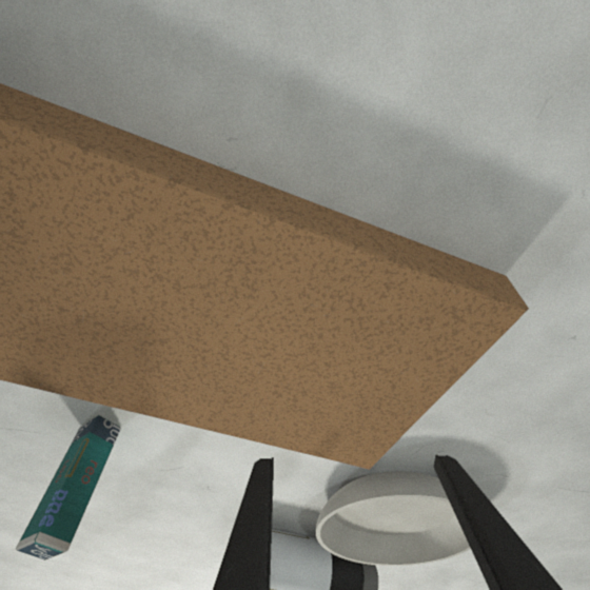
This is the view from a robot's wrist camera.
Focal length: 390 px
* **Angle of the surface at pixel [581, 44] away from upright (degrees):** 90°
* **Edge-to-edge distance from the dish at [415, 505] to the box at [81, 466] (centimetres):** 13.9 cm
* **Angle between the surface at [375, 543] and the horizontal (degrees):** 54°
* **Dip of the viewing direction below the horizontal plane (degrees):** 52°
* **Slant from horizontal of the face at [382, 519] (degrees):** 0°
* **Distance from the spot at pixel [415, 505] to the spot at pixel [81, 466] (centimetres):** 21.8 cm
